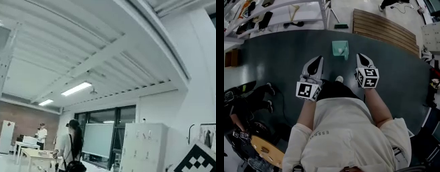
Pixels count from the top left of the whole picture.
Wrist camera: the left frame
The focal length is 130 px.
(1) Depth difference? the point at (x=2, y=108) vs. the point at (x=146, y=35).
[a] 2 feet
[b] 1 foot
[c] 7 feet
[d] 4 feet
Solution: c
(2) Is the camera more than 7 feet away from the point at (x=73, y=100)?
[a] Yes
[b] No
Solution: a
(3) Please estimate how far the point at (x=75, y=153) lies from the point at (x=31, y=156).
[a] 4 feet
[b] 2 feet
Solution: a
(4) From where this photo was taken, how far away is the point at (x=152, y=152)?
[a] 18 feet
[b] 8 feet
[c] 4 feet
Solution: b
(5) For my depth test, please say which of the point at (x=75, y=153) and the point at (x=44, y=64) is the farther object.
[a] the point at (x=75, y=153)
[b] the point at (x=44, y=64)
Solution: b
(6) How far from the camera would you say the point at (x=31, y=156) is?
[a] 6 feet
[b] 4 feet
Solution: a
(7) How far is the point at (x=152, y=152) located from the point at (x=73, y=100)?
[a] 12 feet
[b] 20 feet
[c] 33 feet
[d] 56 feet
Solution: a
